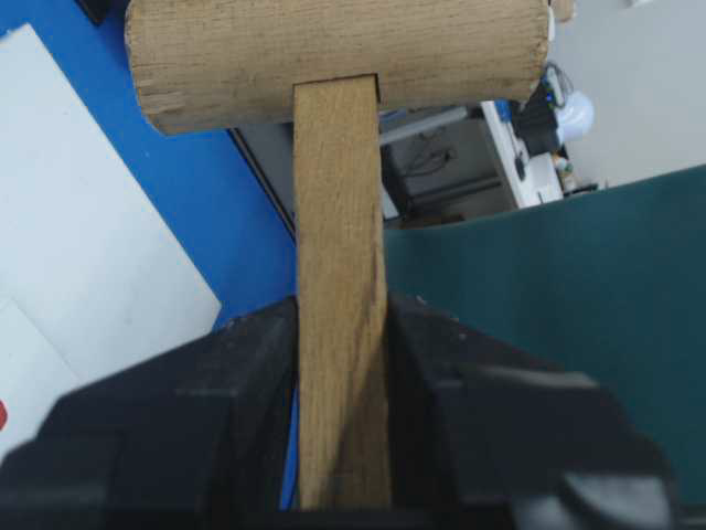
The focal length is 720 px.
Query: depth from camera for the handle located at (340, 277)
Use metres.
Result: approx. 0.137 m
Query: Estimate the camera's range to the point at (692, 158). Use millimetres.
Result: approx. 2084 mm
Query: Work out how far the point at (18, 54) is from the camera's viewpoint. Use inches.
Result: approx. 15.4 in
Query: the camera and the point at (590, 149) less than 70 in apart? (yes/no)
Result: no
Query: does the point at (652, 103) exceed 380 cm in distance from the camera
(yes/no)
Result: no
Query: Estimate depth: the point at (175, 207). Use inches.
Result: approx. 19.5 in
